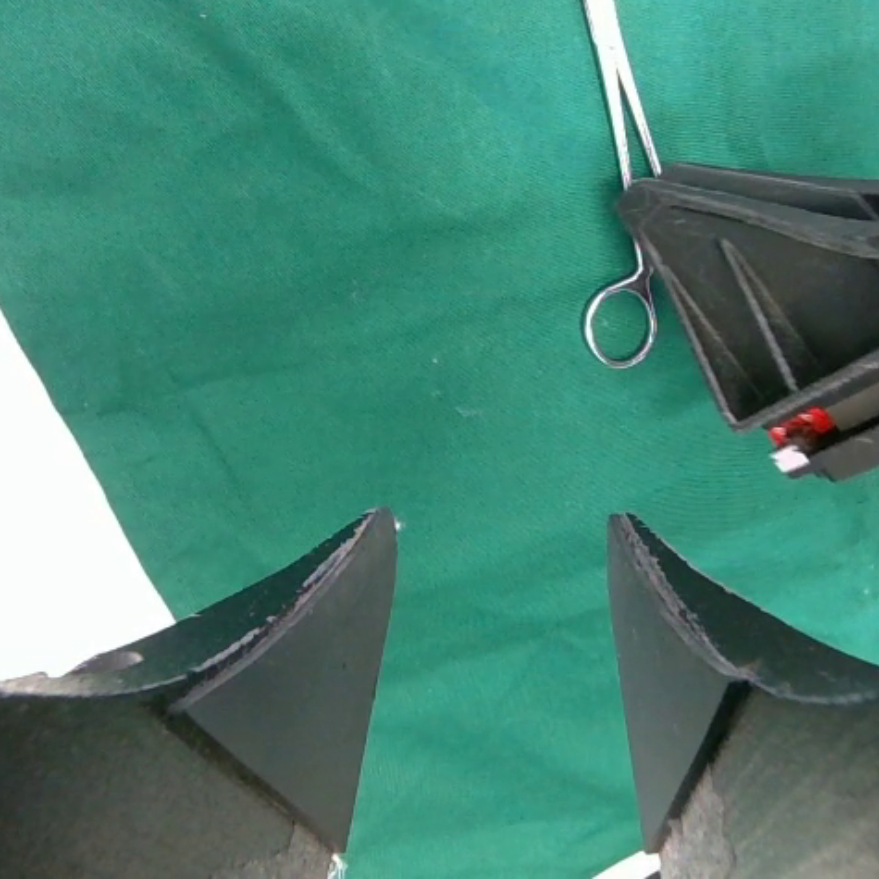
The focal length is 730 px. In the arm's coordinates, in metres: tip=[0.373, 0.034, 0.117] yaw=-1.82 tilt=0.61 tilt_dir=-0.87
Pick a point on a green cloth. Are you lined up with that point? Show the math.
Green cloth: at (295, 235)
Spot straight below the gripper: (401, 385)
Error right in the picture ≈ -0.028 m
Error up in the picture ≈ 0.049 m
Picture right, in the arm's axes = (cos(yaw), sin(yaw)) = (cos(-1.82), sin(-1.82)) = (-0.247, -0.969)
Picture up, in the arm's axes = (-sin(yaw), cos(yaw)) = (0.969, -0.247)
Move = error right × picture right + error up × picture up = -0.028 × (-0.247, -0.969) + 0.049 × (0.969, -0.247) = (0.054, 0.015) m
Goal = tip + move = (0.373, 0.034) + (0.054, 0.015) = (0.427, 0.049) m
Length of the move = √(0.054² + 0.015²) = 0.056 m
Lined up (within 0.02 m)? 0.056 ≥ 0.02, so no
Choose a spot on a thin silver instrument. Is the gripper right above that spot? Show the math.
Thin silver instrument: at (624, 78)
Spot straight below the gripper: (401, 385)
Error right in the picture ≈ 0.075 m
Error up in the picture ≈ 0.091 m
Picture right, in the arm's axes = (cos(yaw), sin(yaw)) = (cos(-1.82), sin(-1.82)) = (-0.247, -0.969)
Picture up, in the arm's axes = (-sin(yaw), cos(yaw)) = (0.969, -0.247)
Move = error right × picture right + error up × picture up = 0.075 × (-0.247, -0.969) + 0.091 × (0.969, -0.247) = (0.070, -0.095) m
Goal = tip + move = (0.373, 0.034) + (0.070, -0.095) = (0.443, -0.061) m
Length of the move = √(0.070² + (-0.095)²) = 0.118 m
Lined up (within 0.02 m)? 0.118 ≥ 0.02, so no
